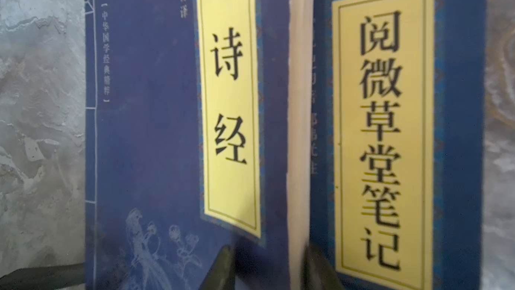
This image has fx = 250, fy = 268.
the top book at pixel x=160, y=128 L-R distance from jaws	5.5 centimetres left
forward reach from the jaw tips to the top book at pixel x=160, y=128	4.2 centimetres
the top book at pixel x=160, y=128 up/down from approach axis (gripper frame)	3.0 centimetres up
